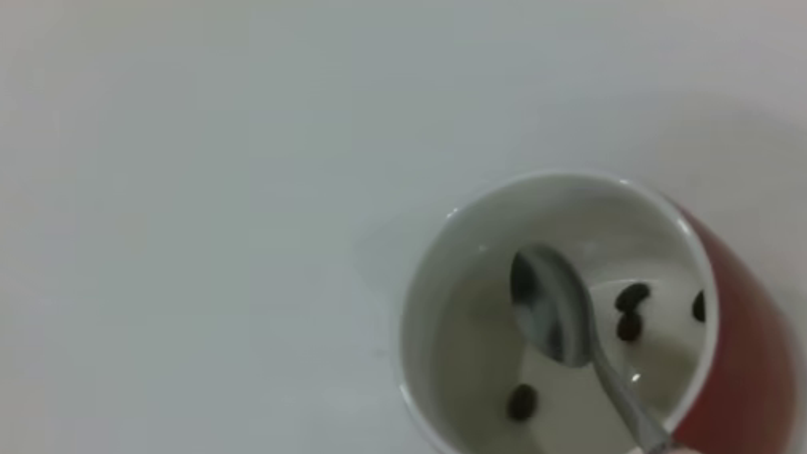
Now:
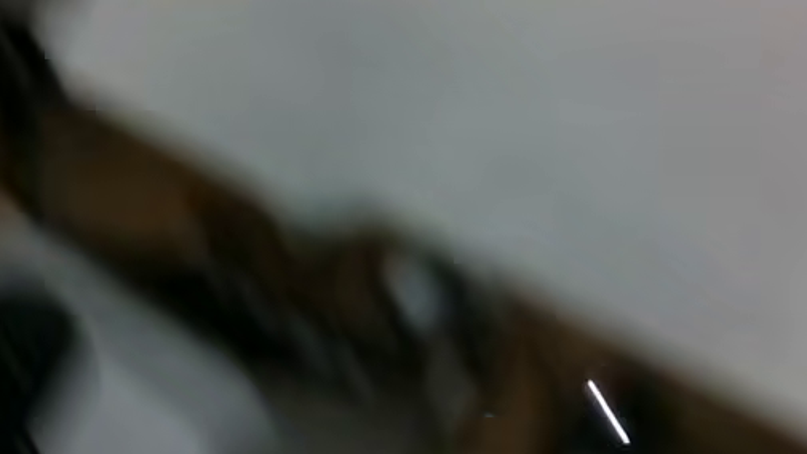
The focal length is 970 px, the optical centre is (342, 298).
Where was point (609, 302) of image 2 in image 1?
out of view
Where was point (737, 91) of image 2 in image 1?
out of view
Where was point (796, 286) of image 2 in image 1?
out of view
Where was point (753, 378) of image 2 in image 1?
out of view
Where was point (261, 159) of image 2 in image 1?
out of view
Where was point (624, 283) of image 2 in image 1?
out of view
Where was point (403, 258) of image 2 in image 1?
out of view
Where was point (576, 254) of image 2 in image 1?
out of view
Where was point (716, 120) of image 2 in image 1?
out of view
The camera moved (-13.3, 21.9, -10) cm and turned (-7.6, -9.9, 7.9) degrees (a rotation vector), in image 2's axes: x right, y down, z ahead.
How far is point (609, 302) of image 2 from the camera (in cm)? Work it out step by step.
In image 1: out of view, so can't triangulate
Estimated depth ~ 47.0 cm
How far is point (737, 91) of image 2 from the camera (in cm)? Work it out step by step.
In image 1: out of view, so can't triangulate
Estimated depth ~ 44.3 cm
